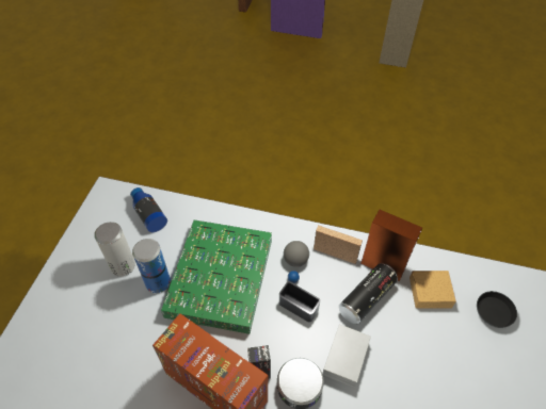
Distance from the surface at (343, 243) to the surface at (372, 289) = 0.113 meters
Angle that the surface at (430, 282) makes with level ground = 0°
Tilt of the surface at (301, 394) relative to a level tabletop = 0°
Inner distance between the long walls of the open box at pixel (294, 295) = 0.033 meters
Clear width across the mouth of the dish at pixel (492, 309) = 0.076 meters
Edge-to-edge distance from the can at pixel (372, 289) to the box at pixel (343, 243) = 0.041 meters
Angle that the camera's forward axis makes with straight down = 37°
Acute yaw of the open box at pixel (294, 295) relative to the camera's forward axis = 57°
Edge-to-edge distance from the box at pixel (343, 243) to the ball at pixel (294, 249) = 0.020 meters
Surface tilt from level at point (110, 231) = 0°
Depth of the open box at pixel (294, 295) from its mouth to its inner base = 0.036 meters
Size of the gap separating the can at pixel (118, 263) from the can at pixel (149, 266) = 0.036 meters
